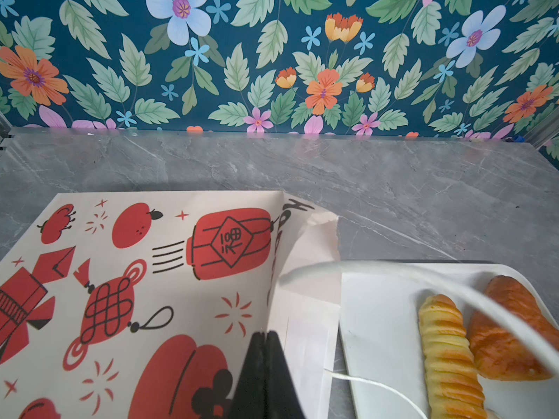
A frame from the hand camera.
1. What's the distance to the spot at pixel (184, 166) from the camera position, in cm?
39.9
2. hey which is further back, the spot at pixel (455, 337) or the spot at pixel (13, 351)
spot at pixel (455, 337)
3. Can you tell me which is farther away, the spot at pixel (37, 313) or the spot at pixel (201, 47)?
spot at pixel (201, 47)
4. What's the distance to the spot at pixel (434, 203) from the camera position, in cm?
44.7
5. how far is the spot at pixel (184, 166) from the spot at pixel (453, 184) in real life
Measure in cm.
51.7
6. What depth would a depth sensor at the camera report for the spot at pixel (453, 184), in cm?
48.6
